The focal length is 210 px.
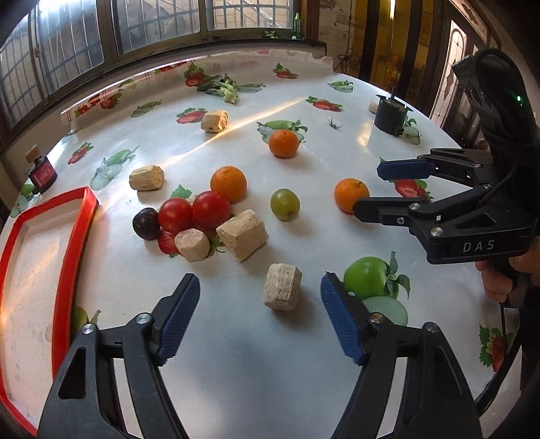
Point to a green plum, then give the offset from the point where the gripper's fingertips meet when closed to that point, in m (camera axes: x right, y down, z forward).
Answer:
(285, 204), offset (0.022, -0.049, 0.043)

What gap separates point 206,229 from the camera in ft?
0.587

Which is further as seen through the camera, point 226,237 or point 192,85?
point 192,85

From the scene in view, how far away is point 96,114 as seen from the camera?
40.6 centimetres

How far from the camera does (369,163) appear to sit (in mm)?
246

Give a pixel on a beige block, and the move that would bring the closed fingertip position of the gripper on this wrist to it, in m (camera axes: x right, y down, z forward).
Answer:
(283,286), offset (0.015, 0.006, -0.005)

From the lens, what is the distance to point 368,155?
0.257 metres

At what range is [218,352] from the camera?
119mm

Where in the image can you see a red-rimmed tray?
(67, 236)

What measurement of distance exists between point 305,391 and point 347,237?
13.2 centimetres

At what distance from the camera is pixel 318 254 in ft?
0.543

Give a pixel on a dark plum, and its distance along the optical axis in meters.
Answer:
[146, 223], 0.162 meters

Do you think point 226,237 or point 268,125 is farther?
point 268,125

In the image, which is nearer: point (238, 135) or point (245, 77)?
point (238, 135)

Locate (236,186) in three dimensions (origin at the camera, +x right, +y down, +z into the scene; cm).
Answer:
(-2.1, -3.1, 18.6)

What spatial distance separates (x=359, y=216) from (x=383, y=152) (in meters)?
0.200

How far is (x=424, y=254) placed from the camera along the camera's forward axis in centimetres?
16.0

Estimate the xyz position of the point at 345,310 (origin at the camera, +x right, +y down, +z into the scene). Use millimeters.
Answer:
(38, 39, 80)

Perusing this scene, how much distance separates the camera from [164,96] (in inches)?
17.74

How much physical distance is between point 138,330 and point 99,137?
47.4 cm

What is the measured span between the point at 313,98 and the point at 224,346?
475 millimetres
